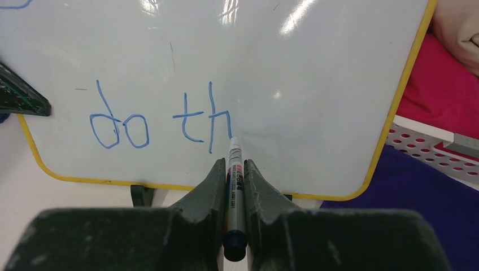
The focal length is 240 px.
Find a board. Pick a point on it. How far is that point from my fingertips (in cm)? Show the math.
Where the fingertips would meet: pixel (235, 163), depth ≈ 15.0 cm
Board: pixel (165, 75), depth ≈ 21.2 cm
Ahead = object depth - fingertip depth = 21.2 - 15.0 = 6.2 cm
Right of the fingertips ≈ -6.2 cm
Down from the fingertips ≈ -6.9 cm
Total distance = √(ahead² + right² + down²) = √(6.2² + (-6.2)² + (-6.9)²) = 11.2 cm
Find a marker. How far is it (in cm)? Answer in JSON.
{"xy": [235, 238], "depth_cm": 8.3}
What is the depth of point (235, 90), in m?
0.213
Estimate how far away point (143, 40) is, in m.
0.199
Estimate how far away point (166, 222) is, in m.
0.038
